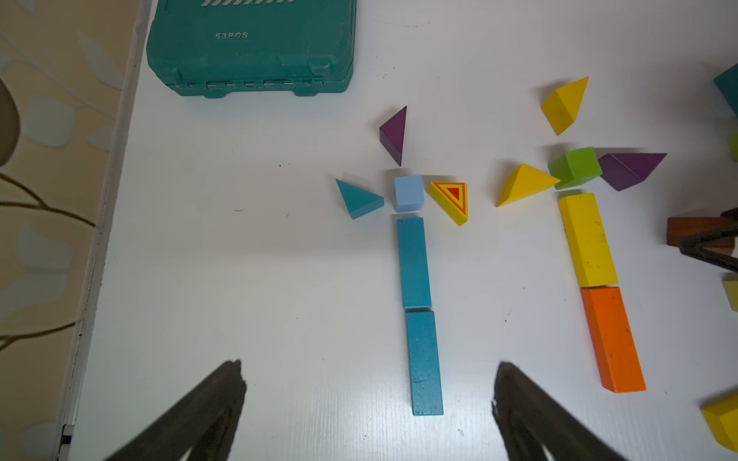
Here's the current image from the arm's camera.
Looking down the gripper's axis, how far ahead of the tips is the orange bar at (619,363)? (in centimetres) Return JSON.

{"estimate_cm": 10.1}

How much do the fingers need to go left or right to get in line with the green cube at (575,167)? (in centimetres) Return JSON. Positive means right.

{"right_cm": 21.4}

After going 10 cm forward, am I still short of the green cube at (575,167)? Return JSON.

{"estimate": true}

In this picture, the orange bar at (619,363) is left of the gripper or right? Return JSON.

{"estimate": "right"}

